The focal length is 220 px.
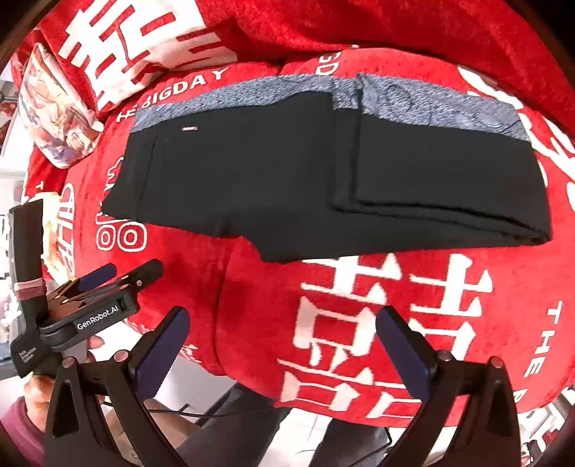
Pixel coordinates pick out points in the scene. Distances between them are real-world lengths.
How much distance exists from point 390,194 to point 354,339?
133 mm

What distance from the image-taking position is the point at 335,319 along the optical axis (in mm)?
194

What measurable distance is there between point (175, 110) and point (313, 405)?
0.422 metres

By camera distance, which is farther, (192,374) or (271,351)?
(192,374)

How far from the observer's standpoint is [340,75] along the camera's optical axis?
210mm

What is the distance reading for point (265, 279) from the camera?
0.224 m

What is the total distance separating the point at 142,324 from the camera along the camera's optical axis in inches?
11.88

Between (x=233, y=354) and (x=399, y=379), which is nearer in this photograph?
(x=399, y=379)

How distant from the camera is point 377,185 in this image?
0.150m

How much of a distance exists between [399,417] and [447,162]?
281mm

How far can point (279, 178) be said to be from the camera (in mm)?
206

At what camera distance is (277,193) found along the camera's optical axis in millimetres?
203

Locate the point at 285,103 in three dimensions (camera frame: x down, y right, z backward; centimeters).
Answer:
(-16.0, 0.3, -21.4)

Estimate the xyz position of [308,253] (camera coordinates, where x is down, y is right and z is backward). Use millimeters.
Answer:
(7, 21, -179)

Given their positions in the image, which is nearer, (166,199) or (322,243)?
(322,243)

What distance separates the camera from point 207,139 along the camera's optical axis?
0.238 m

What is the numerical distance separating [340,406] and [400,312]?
0.137 meters

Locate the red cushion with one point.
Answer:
(398, 303)
